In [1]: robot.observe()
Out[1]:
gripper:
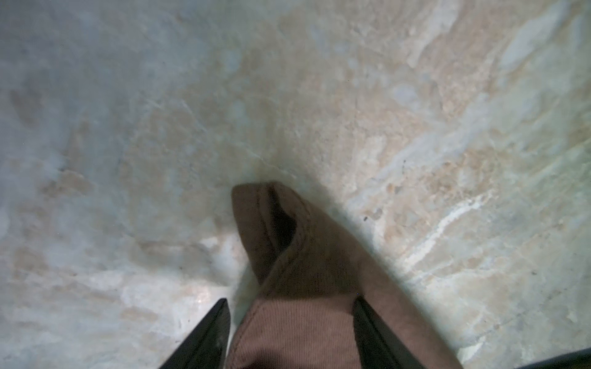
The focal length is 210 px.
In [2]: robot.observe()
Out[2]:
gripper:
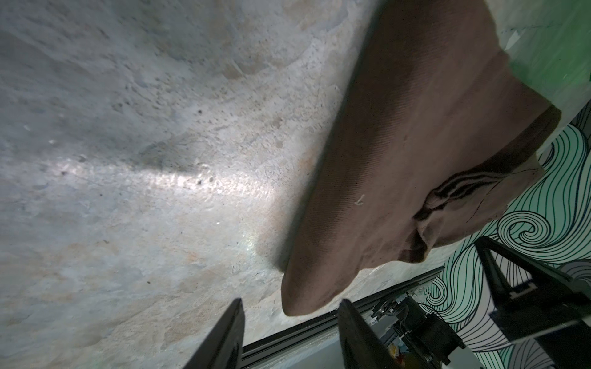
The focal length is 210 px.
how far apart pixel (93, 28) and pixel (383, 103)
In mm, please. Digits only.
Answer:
128
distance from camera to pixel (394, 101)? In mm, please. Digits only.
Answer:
115
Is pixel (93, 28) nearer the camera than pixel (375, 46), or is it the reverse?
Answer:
pixel (93, 28)
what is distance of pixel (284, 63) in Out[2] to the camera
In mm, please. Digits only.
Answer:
107
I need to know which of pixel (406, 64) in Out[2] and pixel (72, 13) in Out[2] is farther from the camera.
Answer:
pixel (406, 64) in Out[2]
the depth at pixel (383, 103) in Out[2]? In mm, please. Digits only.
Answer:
117
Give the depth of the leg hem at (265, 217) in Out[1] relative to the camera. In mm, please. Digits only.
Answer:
91
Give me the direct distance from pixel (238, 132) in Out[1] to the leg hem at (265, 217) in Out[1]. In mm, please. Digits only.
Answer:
36
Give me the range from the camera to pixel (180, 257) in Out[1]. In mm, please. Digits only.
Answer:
98
